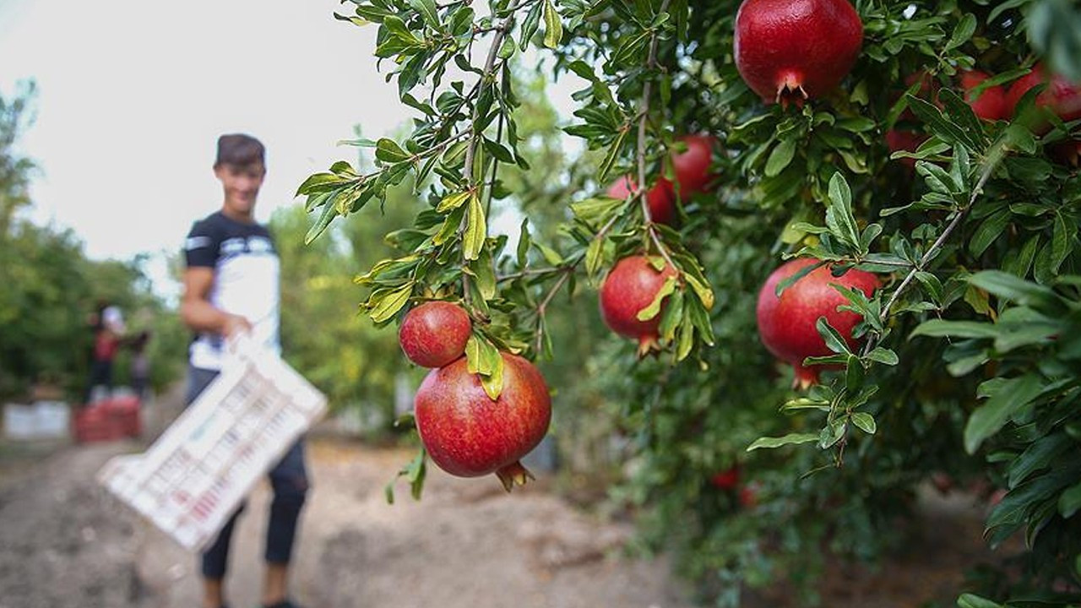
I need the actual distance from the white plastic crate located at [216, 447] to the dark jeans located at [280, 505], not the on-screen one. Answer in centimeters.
36.3 centimeters
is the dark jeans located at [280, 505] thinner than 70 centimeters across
yes
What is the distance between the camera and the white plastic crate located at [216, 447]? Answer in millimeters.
2906 millimeters
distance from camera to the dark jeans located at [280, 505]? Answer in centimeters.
317.5 centimeters
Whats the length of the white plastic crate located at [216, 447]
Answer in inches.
23.3 inches
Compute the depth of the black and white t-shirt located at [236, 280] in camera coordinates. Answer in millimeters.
3145 millimeters
